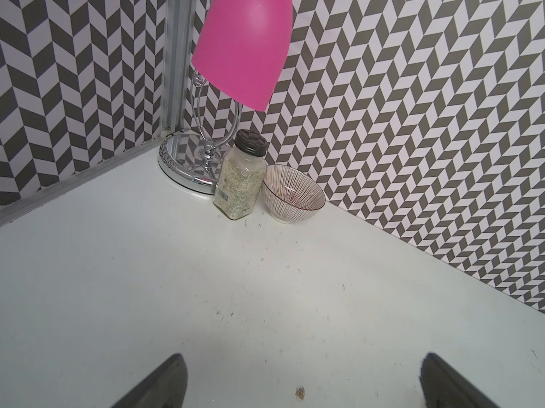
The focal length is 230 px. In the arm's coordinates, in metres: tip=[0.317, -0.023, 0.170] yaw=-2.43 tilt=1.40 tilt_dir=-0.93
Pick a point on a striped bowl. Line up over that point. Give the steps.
Striped bowl: at (292, 194)
Going straight down, the gripper lands: below the image
Error right in the image ≈ 0.040 m
Error up in the image ≈ 0.347 m
Image right, in the arm's axes = (cos(yaw), sin(yaw)) = (cos(-2.43), sin(-2.43)) = (-0.757, -0.653)
Image up, in the arm's axes = (-sin(yaw), cos(yaw)) = (0.653, -0.757)
Move = error right · image right + error up · image up = 0.040 · (-0.757, -0.653) + 0.347 · (0.653, -0.757) = (0.196, -0.289) m
Goal = tip + move = (0.317, -0.023) + (0.196, -0.289) = (0.513, -0.312) m
Distance to move = √(0.196² + (-0.289)²) = 0.349 m
Lined up before the move (within 0.02 m)? 0.349 ≥ 0.02, so no
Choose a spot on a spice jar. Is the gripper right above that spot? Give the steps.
Spice jar: at (243, 166)
Going straight down, the gripper lands: below the image
Error right in the image ≈ -0.054 m
Error up in the image ≈ 0.255 m
Image right, in the arm's axes = (cos(yaw), sin(yaw)) = (cos(-2.43), sin(-2.43)) = (-0.757, -0.653)
Image up, in the arm's axes = (-sin(yaw), cos(yaw)) = (0.653, -0.757)
Move = error right · image right + error up · image up = -0.054 · (-0.757, -0.653) + 0.255 · (0.653, -0.757) = (0.207, -0.158) m
Goal = tip + move = (0.317, -0.023) + (0.207, -0.158) = (0.524, -0.181) m
Distance to move = √(0.207² + (-0.158)²) = 0.260 m
Lined up (within 0.02 m)? 0.260 ≥ 0.02, so no
